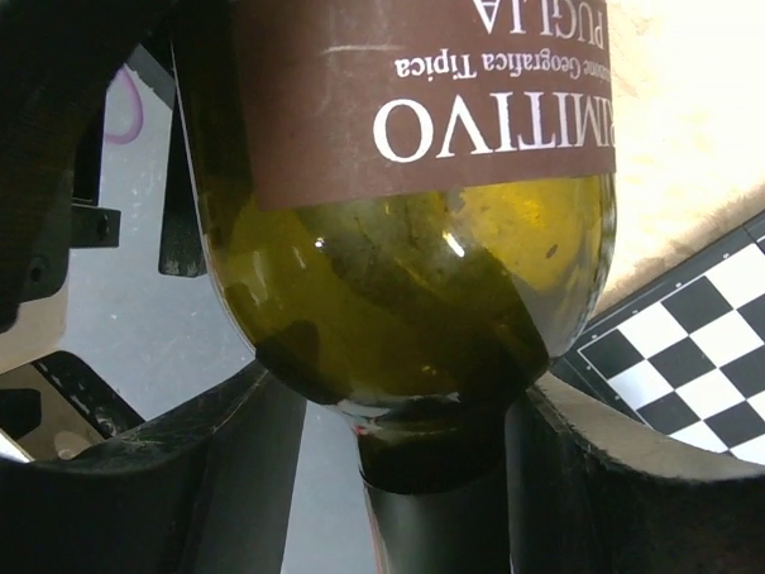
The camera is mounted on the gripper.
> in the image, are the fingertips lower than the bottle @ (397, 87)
yes
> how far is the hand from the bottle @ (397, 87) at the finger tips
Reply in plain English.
roughly 8.7 centimeters
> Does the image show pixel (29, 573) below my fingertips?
yes
